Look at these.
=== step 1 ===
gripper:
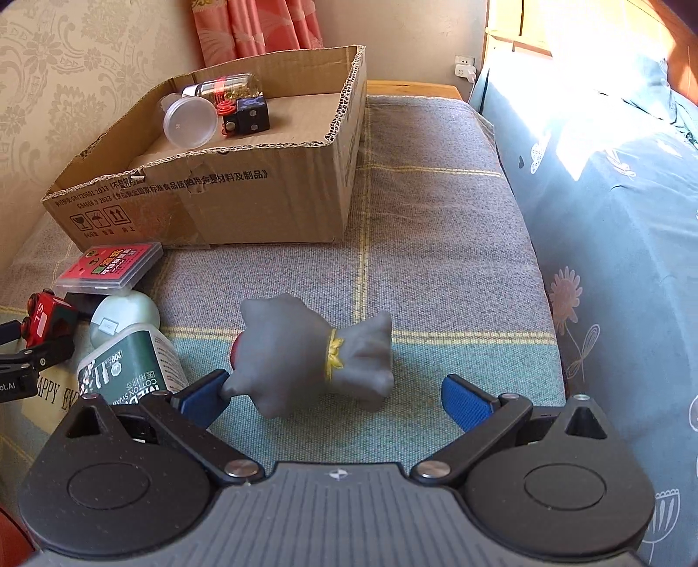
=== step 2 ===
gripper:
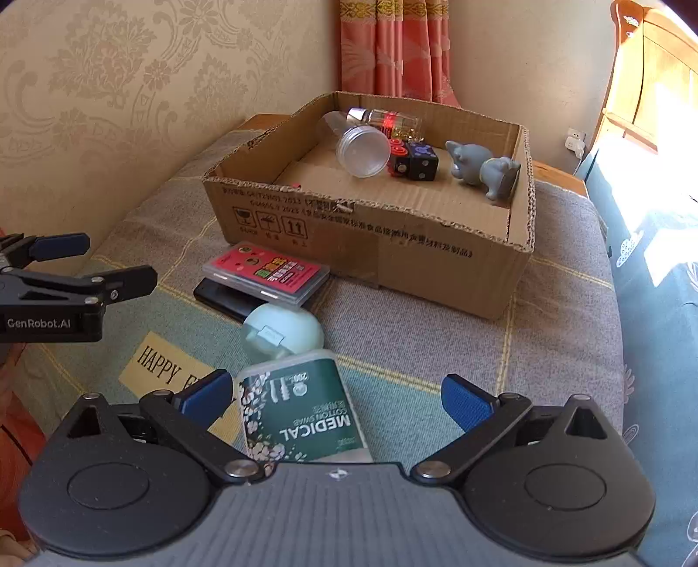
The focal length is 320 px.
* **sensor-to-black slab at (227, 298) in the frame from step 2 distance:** 250 mm.
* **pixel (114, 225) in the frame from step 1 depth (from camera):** 203 mm.
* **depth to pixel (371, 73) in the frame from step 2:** 725 mm.
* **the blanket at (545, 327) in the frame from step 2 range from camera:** 223 mm.
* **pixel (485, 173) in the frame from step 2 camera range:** 278 mm.
